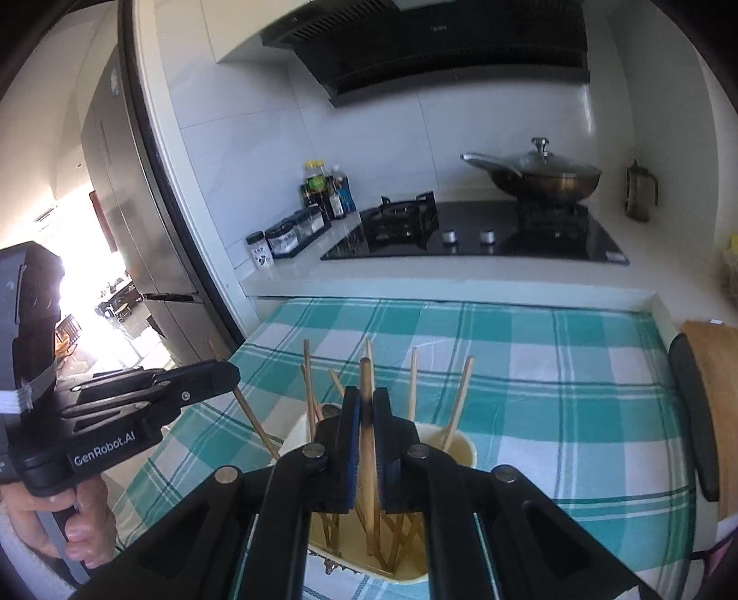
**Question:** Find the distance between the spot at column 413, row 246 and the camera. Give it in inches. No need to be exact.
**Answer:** About 27 inches.

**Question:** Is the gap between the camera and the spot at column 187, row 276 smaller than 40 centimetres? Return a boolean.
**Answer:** False

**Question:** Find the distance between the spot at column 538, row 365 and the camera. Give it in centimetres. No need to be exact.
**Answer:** About 37 centimetres.

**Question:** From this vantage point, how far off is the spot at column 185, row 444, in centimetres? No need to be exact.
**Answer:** About 41 centimetres.

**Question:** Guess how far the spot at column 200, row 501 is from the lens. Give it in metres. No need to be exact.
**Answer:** About 0.05 metres.

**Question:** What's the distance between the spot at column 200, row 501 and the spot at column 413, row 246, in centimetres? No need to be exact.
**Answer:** About 68 centimetres.

